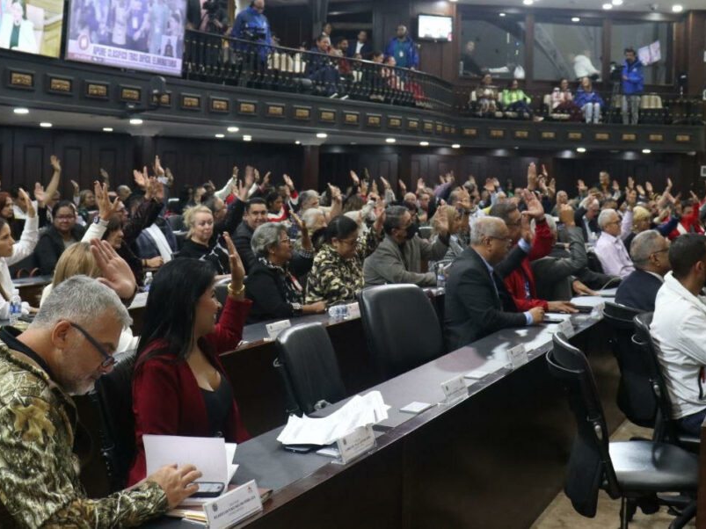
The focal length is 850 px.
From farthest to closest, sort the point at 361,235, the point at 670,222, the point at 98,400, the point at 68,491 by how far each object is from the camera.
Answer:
the point at 670,222
the point at 361,235
the point at 98,400
the point at 68,491

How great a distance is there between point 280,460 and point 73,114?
1100 cm

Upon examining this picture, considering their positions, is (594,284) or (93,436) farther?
(594,284)

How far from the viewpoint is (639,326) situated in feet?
11.9

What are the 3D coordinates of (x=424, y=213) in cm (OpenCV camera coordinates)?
(99, -71, 1189)

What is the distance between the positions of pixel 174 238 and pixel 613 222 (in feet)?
13.8

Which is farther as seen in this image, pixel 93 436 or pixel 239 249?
pixel 239 249

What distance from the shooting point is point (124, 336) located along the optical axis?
3.47 meters

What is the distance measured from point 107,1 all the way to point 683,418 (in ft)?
30.0

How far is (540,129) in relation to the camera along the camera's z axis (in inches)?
774

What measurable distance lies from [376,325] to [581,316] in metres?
1.71

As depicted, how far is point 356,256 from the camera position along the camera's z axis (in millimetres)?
6123

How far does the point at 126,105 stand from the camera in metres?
11.4

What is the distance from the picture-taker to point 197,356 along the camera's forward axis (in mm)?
2797

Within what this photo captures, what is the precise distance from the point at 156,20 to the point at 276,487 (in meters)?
10.1

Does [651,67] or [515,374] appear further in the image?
[651,67]

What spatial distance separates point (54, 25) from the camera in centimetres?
1027

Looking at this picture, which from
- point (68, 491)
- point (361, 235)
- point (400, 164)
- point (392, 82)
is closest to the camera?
point (68, 491)

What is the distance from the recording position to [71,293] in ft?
6.62

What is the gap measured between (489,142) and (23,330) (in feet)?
59.4

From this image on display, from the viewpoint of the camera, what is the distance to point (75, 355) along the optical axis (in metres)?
1.99

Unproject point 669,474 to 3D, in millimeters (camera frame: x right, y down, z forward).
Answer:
(1224, 811, 3327)

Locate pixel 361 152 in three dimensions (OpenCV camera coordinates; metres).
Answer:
(0.21, -2.66, 20.27)
